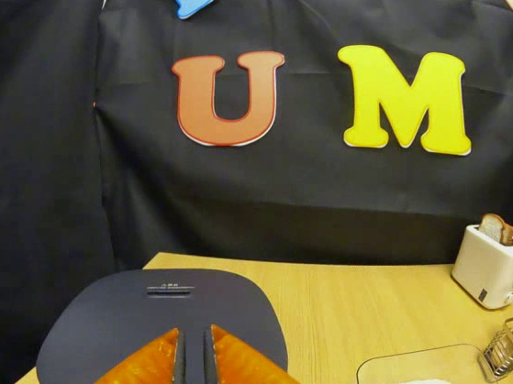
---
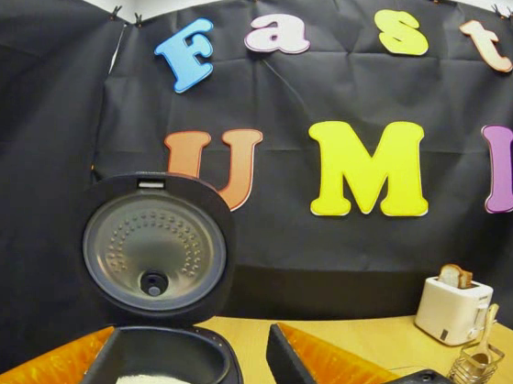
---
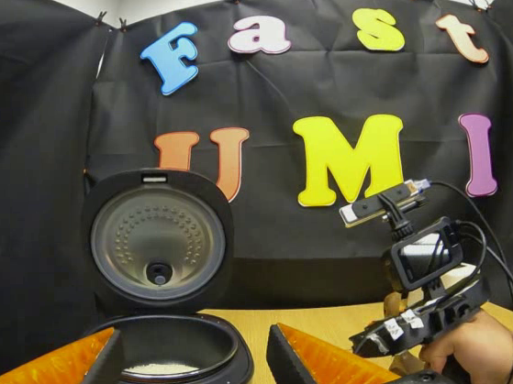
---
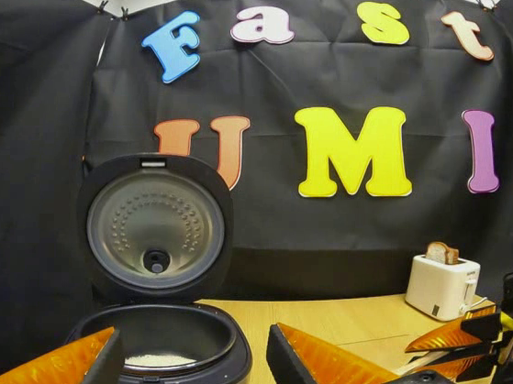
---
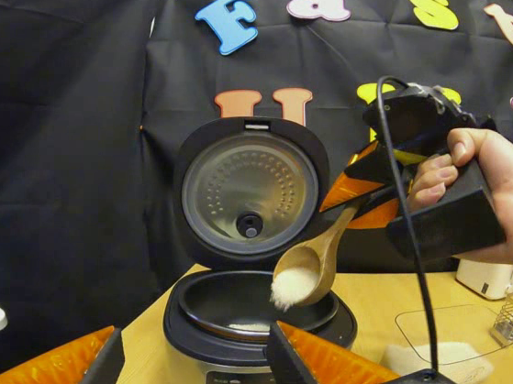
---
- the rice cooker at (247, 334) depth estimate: 0.231m
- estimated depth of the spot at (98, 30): 0.748m
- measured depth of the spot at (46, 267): 0.669m
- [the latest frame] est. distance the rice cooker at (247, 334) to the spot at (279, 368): 0.131m
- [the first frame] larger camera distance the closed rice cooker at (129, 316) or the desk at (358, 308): the desk
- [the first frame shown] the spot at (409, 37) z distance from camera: 0.534m
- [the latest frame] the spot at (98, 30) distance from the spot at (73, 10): 0.134m
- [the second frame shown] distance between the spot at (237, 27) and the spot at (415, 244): 0.961m
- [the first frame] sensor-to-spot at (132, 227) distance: 0.835m
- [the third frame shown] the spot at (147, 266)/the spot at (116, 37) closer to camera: the spot at (147, 266)
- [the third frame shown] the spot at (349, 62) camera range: 0.794m
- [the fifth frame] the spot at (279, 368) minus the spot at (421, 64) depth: -0.581m
